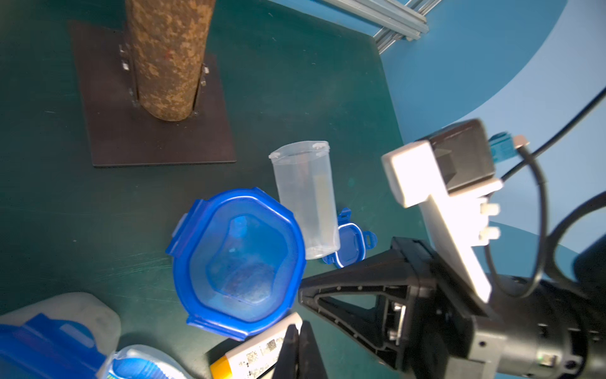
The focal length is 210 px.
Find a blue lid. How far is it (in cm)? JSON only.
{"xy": [236, 248], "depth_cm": 13.1}
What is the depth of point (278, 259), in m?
0.145
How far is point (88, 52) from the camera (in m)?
0.213
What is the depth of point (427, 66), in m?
0.482
